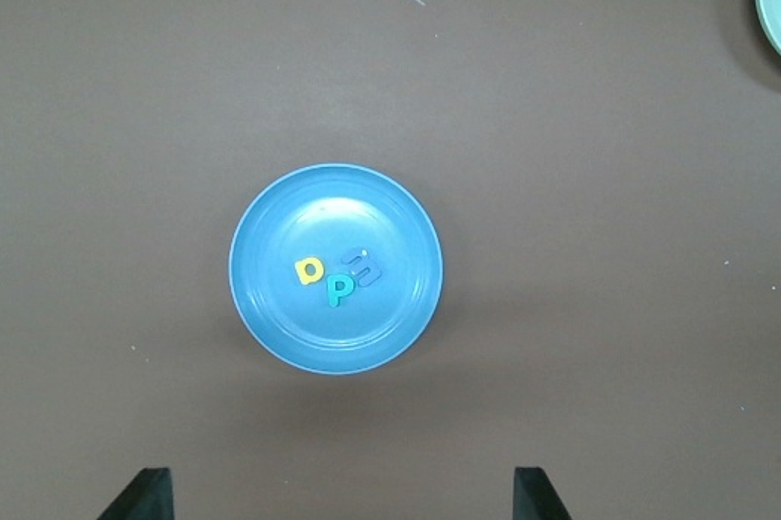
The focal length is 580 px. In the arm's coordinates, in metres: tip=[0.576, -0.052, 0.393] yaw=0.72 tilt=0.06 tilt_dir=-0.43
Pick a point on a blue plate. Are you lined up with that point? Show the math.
Blue plate: pixel (336, 262)
Where the gripper would land: (361, 270)
Error right in the image ≈ -0.024 m
Error up in the image ≈ 0.008 m
Image right, in the arm's axes = (cos(yaw), sin(yaw)) = (cos(0.72), sin(0.72)) = (0.752, 0.659)
Image up, in the arm's axes = (-sin(yaw), cos(yaw)) = (-0.659, 0.752)
Move = error right × image right + error up × image up = -0.024 × (0.752, 0.659) + 0.008 × (-0.659, 0.752) = (-0.023, -0.010) m
Goal = tip + move = (0.576, -0.052) + (-0.023, -0.010) = (0.553, -0.062) m
Distance to move = √((-0.023)² + (-0.010)²) = 0.025 m
Lined up (within 0.02 m)? 0.025 ≥ 0.02, so no
